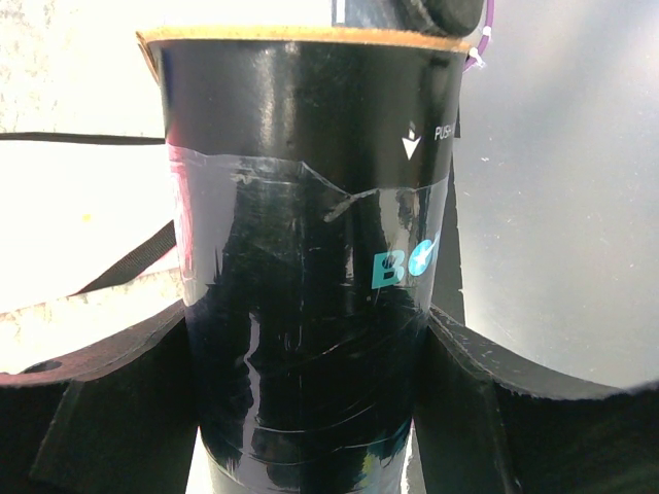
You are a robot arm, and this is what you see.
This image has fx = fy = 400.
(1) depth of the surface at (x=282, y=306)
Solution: approx. 0.078 m
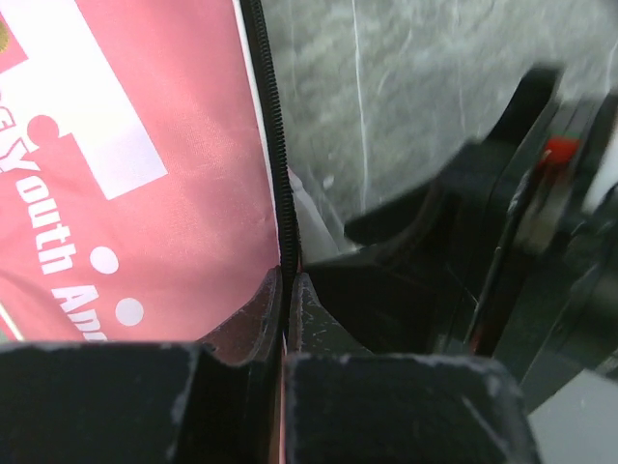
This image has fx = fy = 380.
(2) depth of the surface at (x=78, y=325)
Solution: approx. 0.192 m
